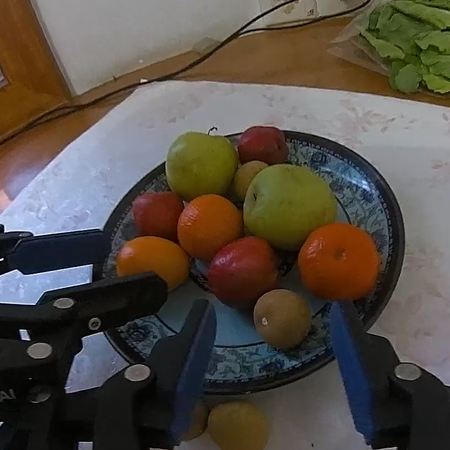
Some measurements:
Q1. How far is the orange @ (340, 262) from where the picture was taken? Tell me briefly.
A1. The depth is 13.8 cm.

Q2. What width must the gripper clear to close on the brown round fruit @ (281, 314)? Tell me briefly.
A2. Somewhere near 2.3 cm.

